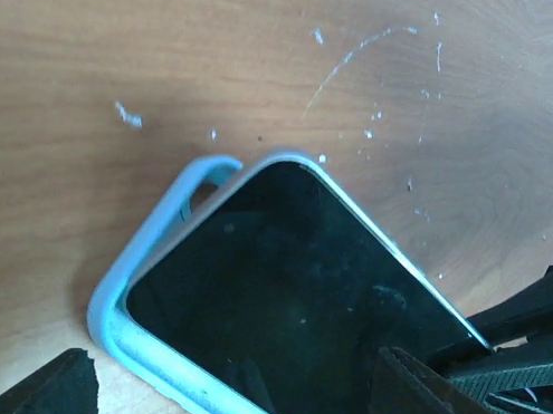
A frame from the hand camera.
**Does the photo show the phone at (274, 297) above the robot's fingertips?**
yes

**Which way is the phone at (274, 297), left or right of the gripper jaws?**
right

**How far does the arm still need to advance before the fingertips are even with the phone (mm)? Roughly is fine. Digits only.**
35

